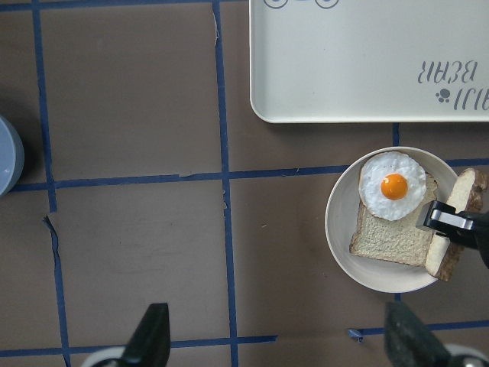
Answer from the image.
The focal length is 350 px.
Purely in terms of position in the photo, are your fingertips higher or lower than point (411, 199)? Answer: In the photo, the fingertips appear lower than point (411, 199).
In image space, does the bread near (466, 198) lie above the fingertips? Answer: Yes.
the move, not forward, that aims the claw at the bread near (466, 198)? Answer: You'd go 22.8 centimetres to the right and 1.9 centimetres up.
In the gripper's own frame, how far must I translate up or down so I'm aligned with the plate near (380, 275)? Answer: The up/down move of the end effector in its own frame that lines it up with the plate near (380, 275) is 10.6 centimetres down.
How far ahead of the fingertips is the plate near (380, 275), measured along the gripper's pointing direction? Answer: It's 32.8 centimetres.
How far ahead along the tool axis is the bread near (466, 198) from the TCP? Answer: Around 22.7 centimetres to go.
